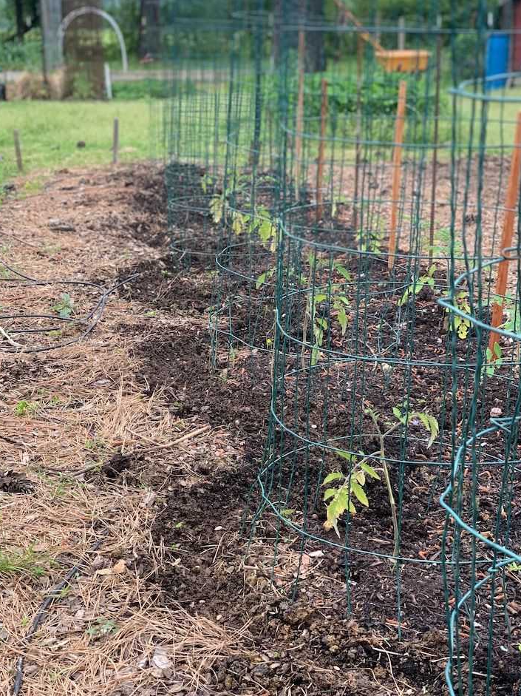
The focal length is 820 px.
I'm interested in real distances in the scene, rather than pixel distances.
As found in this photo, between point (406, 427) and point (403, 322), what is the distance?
1.85 metres

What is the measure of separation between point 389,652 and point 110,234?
15.8 ft

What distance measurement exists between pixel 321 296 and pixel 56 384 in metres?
1.50

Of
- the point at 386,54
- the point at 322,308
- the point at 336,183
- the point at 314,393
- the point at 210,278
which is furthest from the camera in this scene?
the point at 336,183

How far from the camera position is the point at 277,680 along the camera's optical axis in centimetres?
226

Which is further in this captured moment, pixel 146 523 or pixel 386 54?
pixel 386 54

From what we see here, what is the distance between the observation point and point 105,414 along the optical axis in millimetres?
3730

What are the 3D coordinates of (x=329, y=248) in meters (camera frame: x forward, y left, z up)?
(2.70, -0.23, 0.33)

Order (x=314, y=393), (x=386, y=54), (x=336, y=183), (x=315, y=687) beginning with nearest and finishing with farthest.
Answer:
(x=315, y=687)
(x=314, y=393)
(x=386, y=54)
(x=336, y=183)

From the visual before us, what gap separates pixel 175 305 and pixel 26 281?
109 centimetres

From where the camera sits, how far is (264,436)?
11.4ft

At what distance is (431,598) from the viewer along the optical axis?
2.53 metres

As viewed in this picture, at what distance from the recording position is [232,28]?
17.3 ft

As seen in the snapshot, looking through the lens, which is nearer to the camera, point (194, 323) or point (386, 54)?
point (194, 323)

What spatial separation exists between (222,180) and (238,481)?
4365mm

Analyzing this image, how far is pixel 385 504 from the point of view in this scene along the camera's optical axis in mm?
2947

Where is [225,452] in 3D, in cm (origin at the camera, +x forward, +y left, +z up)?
(341, 15, -43)

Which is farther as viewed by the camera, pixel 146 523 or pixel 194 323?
pixel 194 323

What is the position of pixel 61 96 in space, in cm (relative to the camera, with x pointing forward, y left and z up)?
(1674, 411, 519)

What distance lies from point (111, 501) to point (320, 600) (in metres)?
0.98

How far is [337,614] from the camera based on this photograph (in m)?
2.46

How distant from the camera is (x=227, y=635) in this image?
2436 mm

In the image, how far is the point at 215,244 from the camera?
608 cm
